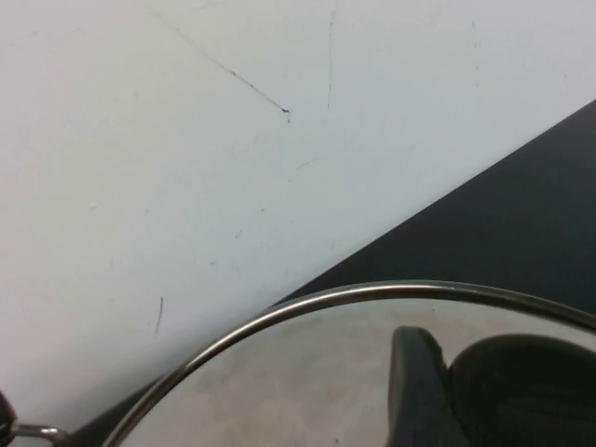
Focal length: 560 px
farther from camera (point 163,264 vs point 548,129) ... point 548,129
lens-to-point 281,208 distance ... 398mm
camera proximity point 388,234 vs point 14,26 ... point 14,26
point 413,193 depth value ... 502mm
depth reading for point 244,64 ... 330mm
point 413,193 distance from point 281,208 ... 156mm
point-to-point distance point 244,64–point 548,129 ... 432mm
